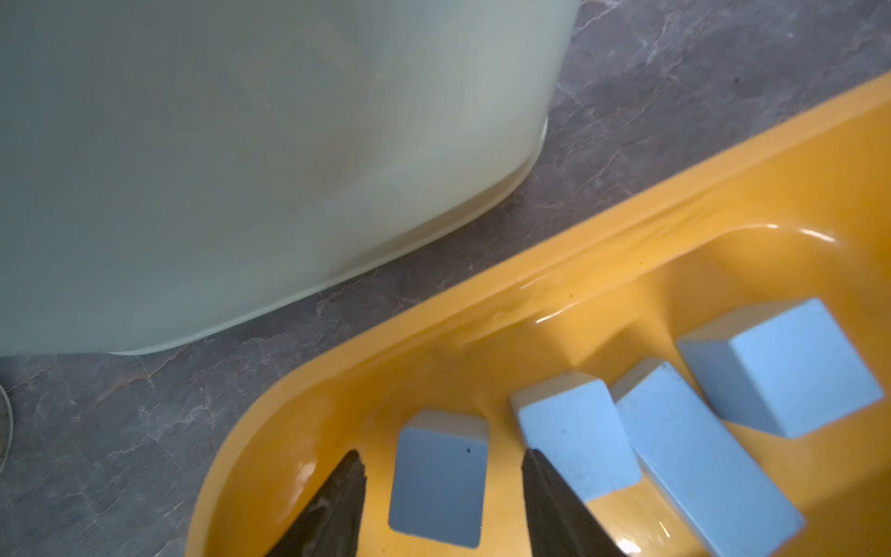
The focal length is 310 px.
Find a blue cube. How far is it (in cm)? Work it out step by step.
Pixel: (439, 483)
Endpoints: (394, 472), (485, 482)
Size in pixels = √((485 - 394)² + (482 - 472)²) = 92 px
Real size ≈ 2.9 cm
Depth = focal length × real size / size in pixels = 310 × 2.9 / 92 = 9.8 cm
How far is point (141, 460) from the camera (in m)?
0.148
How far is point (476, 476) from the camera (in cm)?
9.8
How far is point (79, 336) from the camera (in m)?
0.096
